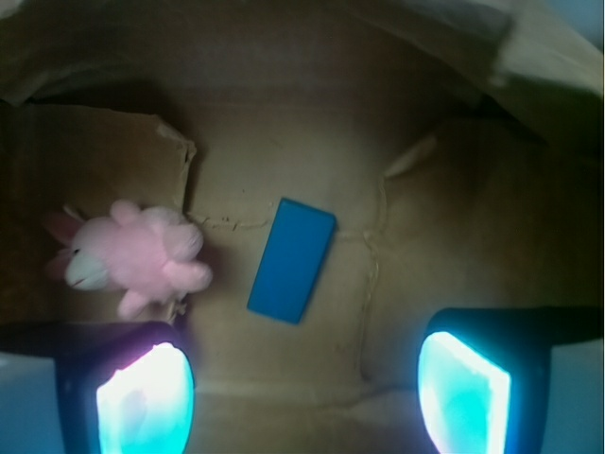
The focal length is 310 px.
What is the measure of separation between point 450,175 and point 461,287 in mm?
56

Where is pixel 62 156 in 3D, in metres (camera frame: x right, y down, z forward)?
(-0.113, -0.038, 0.150)

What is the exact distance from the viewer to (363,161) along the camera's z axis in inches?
5.85

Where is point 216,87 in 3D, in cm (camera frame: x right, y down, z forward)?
(-3.3, -6.7, 14.3)

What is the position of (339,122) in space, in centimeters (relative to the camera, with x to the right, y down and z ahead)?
(2.5, -5.2, 14.7)

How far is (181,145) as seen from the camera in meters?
0.147

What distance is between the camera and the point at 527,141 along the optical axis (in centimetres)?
14.5

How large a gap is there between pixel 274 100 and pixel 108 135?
0.083 metres

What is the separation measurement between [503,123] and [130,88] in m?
0.181

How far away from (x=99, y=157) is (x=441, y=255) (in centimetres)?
17.6

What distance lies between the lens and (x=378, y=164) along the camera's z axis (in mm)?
149

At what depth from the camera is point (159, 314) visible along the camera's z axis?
15.1 centimetres

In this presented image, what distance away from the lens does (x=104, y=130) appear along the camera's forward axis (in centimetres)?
14.8

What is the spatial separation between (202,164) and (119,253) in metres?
0.056

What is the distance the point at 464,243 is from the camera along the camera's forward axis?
15.1 cm

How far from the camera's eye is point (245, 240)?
0.152 metres

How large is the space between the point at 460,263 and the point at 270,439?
13.3cm

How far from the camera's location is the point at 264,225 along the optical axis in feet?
0.497
